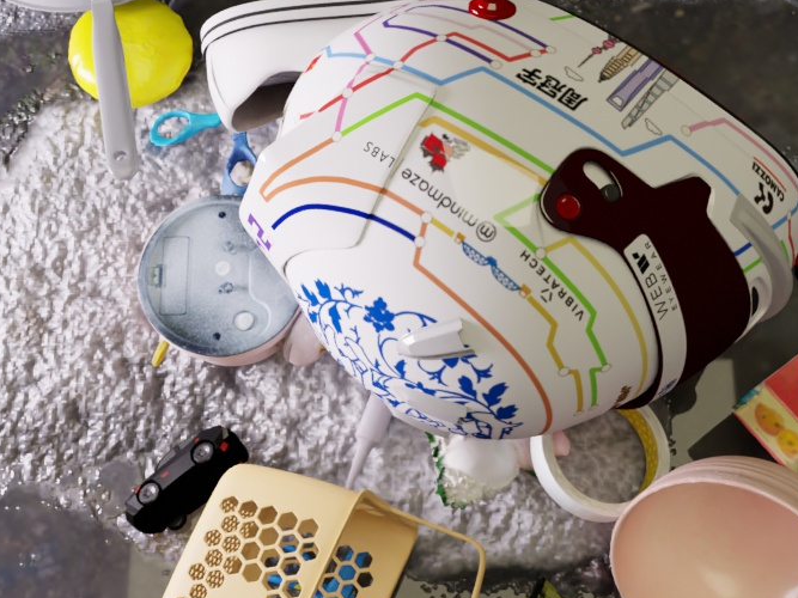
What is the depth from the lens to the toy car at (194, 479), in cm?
74.4
